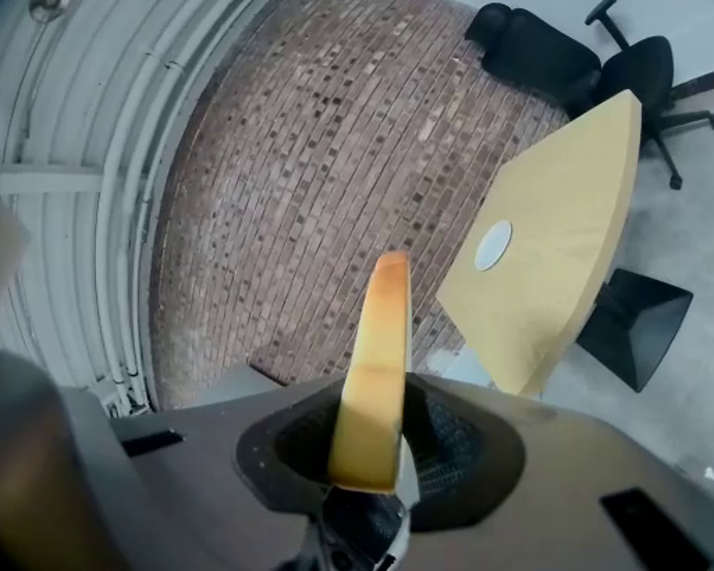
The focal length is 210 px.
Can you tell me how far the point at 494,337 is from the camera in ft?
1.188

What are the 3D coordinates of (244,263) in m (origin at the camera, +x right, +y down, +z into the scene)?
(-0.678, -0.124, 1.199)

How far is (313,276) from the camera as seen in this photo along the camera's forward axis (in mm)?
1139

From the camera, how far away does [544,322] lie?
25.3 cm

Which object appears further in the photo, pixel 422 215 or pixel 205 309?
pixel 205 309

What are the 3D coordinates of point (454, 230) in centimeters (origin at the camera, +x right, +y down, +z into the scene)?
(47.8, -27.2, 94.7)

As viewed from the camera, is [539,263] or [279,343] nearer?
[539,263]

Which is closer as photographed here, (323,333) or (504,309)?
(504,309)

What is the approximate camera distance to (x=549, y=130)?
27.22 inches

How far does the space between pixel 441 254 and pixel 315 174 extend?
763 millimetres

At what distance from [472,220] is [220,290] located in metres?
1.555

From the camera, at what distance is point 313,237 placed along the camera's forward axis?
108.3 centimetres

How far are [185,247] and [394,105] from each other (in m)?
1.569

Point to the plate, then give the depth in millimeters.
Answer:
(494,244), 502 millimeters

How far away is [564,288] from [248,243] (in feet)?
4.434

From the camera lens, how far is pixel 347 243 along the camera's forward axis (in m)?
1.060

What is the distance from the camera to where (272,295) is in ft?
3.996

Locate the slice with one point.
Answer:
[372, 372]

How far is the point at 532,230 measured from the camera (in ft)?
1.200
